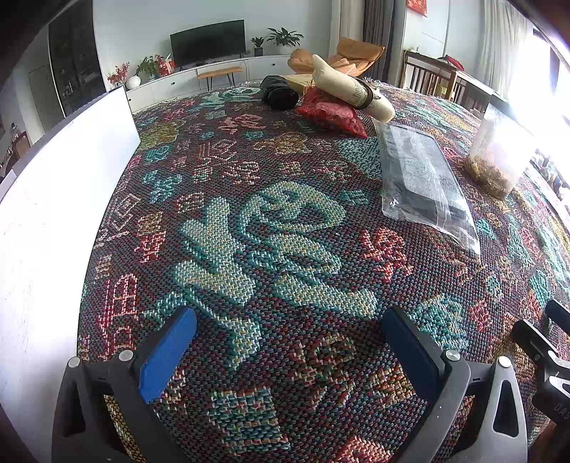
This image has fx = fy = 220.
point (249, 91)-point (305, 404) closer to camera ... point (305, 404)
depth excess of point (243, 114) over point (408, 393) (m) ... 0.197
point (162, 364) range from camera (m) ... 0.068
